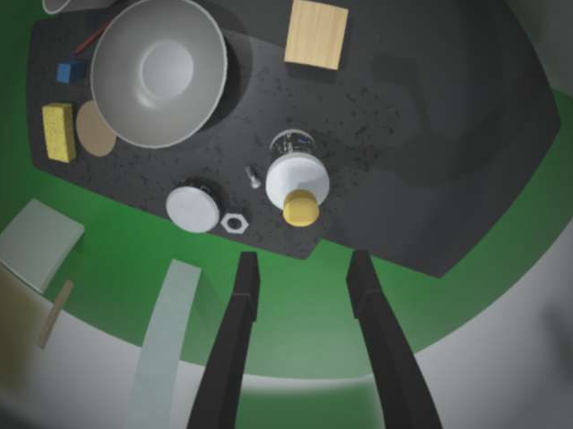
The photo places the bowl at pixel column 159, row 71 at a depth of 21cm.
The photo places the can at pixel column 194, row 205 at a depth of 30cm.
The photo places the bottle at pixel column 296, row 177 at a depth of 20cm.
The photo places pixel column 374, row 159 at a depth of 31cm.
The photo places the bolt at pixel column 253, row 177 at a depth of 31cm.
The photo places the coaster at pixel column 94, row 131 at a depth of 25cm.
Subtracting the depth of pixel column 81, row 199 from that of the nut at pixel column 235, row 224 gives -75cm.
